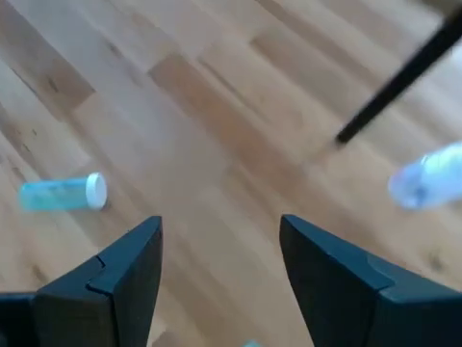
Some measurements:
Q: which way would the bottle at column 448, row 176 have to go, left or right, to be in the middle of the frame horizontally?
A: left
Q: To get to the bottle in this view, which way must the white cap at column 95, row 181 slide, left or right?
A: right
Q: Assess: does a 180 millimeters forward motion of the gripper leave the fingertips short of the white cap at column 95, row 181? Answer yes or no.
A: no
